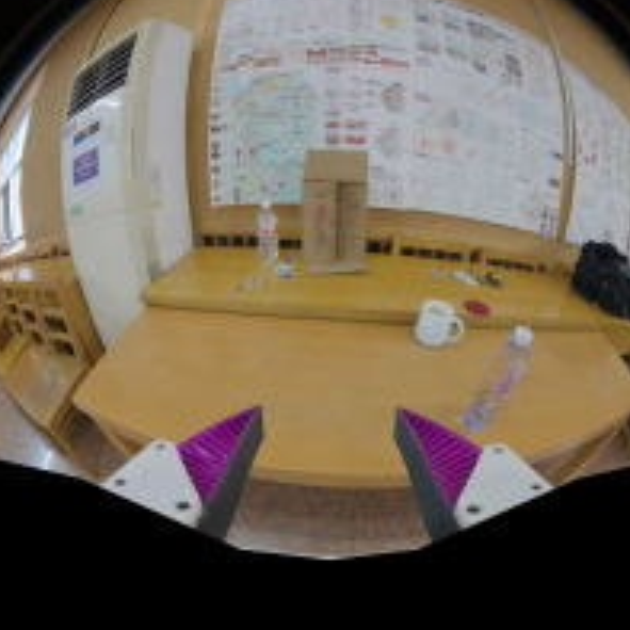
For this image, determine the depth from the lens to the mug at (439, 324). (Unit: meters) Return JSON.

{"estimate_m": 0.633}

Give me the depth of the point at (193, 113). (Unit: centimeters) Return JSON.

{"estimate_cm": 88.2}

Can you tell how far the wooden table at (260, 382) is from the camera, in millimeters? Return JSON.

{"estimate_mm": 580}

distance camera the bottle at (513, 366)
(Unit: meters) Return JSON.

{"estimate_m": 0.354}

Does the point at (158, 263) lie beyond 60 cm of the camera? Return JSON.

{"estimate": true}

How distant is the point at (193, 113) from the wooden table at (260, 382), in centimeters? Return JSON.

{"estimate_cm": 113.3}

